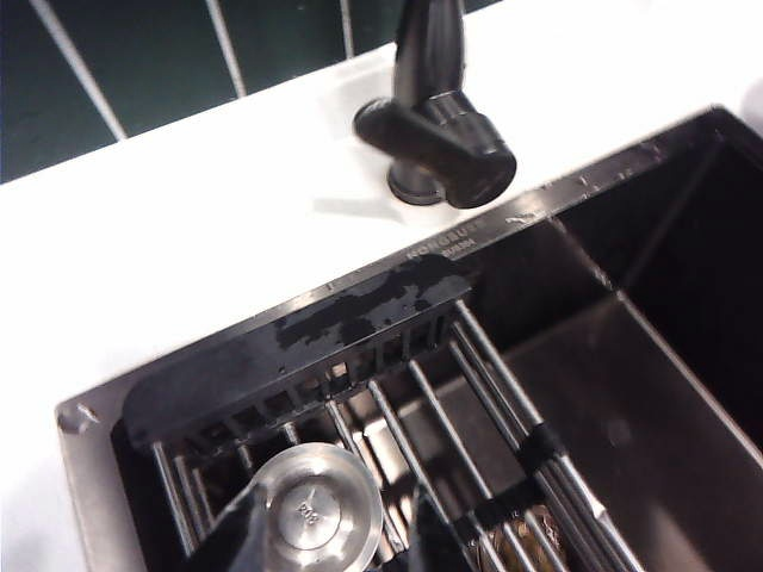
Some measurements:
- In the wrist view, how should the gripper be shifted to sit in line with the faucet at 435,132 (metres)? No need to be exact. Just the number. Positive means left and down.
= [-0.03, -0.02]
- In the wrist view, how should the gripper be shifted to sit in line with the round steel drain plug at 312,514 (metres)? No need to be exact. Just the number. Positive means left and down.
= [+0.04, +0.19]
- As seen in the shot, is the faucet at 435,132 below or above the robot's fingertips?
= above
